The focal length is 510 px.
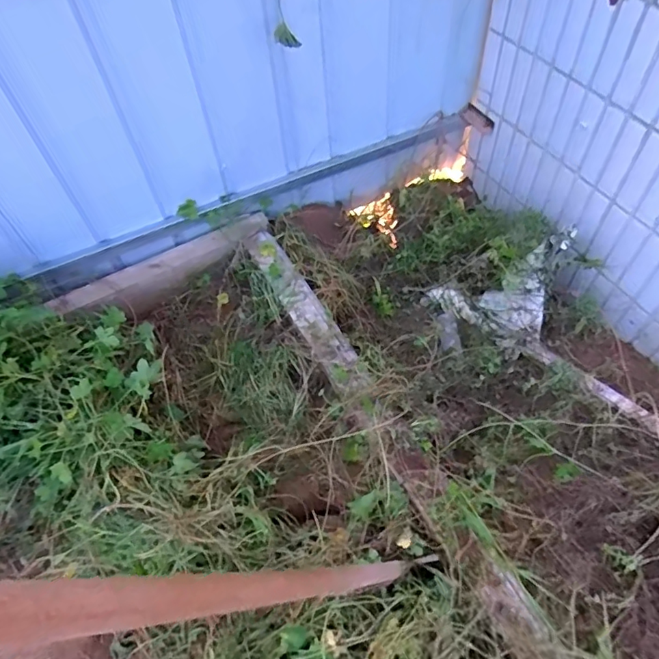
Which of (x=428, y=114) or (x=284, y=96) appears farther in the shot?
(x=428, y=114)

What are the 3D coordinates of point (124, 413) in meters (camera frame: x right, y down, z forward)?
(-0.506, 0.207, 1.265)

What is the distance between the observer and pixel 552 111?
58.58 inches

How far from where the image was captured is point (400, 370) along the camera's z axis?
4.488 ft

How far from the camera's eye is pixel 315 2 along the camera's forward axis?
1316mm

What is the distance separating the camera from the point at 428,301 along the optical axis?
1.712 metres

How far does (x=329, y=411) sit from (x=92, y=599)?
3.465 feet

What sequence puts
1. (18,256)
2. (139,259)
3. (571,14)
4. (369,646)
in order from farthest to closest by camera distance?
1. (139,259)
2. (18,256)
3. (571,14)
4. (369,646)

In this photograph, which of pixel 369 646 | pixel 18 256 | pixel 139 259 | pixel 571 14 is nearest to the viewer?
pixel 369 646

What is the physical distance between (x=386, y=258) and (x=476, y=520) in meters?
0.944

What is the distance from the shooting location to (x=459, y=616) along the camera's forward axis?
36.00 inches

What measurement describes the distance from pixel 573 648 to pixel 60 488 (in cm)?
115.3

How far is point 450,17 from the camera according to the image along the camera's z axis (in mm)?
1487

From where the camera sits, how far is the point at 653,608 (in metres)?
1.197

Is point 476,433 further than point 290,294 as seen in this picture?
No

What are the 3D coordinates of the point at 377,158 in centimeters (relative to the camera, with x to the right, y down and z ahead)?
(16.4, -57.9, 173.9)

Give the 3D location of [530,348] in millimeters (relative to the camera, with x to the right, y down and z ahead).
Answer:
(614, 58, 1568)

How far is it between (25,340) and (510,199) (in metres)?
1.584

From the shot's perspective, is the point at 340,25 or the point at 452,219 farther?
the point at 452,219

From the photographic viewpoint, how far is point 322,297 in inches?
61.69

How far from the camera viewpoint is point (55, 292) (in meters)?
1.589

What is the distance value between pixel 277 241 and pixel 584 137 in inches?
37.44

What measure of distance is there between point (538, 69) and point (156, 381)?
136.8 cm
